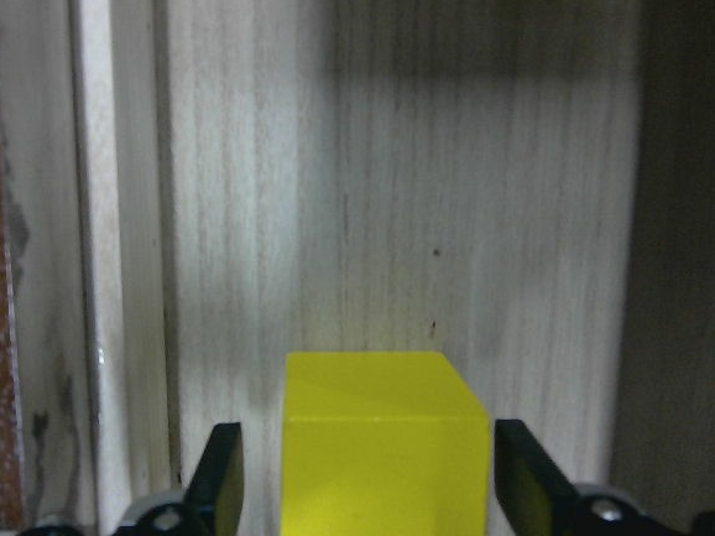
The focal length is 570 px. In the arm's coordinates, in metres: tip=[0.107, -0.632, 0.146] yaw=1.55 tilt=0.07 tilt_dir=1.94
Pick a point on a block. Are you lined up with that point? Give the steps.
Block: at (386, 430)
Spot straight below the gripper: (367, 446)
Offset right in the picture ~ 0.002 m
Offset up in the picture ~ 0.016 m
Picture right, in the arm's axes = (cos(yaw), sin(yaw)) = (cos(1.55), sin(1.55)) = (0.021, 1.000)
Picture up, in the arm's axes = (-sin(yaw), cos(yaw)) = (-1.000, 0.021)
Move = offset right * picture right + offset up * picture up = 0.002 * (0.021, 1.000) + 0.016 * (-1.000, 0.021) = (-0.016, 0.002) m
Goal = tip + move = (0.107, -0.632) + (-0.016, 0.002) = (0.091, -0.630) m
Distance to move = sqrt((-0.016)**2 + 0.002**2) = 0.016 m
Lined up (within 0.02 m)? 0.016 < 0.02, so yes
